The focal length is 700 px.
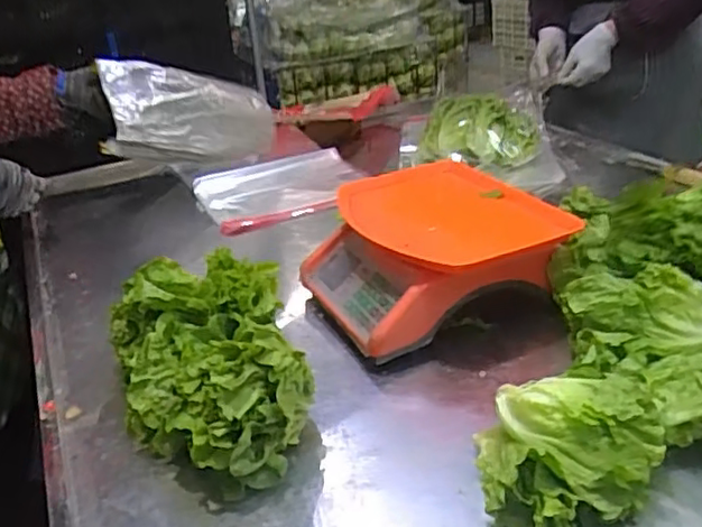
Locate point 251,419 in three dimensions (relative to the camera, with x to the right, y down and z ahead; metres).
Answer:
(-0.089, 0.140, 0.630)

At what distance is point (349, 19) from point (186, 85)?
1.153 m

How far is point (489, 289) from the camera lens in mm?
876

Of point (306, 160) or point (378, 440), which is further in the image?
point (306, 160)

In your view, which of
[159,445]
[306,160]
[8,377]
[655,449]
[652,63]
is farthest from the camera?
[652,63]

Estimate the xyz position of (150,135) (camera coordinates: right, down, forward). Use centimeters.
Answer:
(-36.6, -23.5, 129.0)

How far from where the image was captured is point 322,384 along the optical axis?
804 mm

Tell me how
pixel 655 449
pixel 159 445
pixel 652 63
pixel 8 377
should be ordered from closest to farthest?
1. pixel 655 449
2. pixel 159 445
3. pixel 8 377
4. pixel 652 63

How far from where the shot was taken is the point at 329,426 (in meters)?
0.751

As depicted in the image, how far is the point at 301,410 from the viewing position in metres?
0.693

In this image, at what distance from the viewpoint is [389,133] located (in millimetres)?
1685

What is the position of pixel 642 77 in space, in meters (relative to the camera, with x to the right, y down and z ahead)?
(0.668, -0.426, 1.618)

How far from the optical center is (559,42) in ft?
5.427

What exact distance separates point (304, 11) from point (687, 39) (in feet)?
3.832

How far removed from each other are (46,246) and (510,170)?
35.30 inches

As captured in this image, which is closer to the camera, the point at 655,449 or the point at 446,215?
the point at 655,449

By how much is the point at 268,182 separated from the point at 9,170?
48.3 centimetres

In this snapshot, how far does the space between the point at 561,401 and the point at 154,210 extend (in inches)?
39.23

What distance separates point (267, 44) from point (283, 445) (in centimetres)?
185.1

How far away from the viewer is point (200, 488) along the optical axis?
2.189 feet

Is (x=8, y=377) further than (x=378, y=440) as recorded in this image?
Yes

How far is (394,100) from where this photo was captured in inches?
69.33

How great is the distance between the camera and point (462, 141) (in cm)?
139.6
